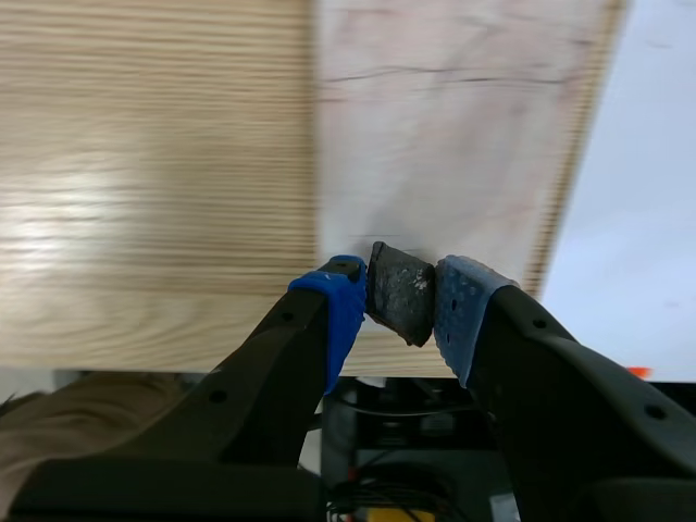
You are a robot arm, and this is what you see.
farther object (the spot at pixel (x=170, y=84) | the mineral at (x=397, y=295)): the mineral at (x=397, y=295)
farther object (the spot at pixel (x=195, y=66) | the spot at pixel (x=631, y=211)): the spot at pixel (x=631, y=211)
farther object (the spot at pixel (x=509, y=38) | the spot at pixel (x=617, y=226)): the spot at pixel (x=617, y=226)
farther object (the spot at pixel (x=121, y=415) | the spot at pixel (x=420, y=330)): the spot at pixel (x=121, y=415)
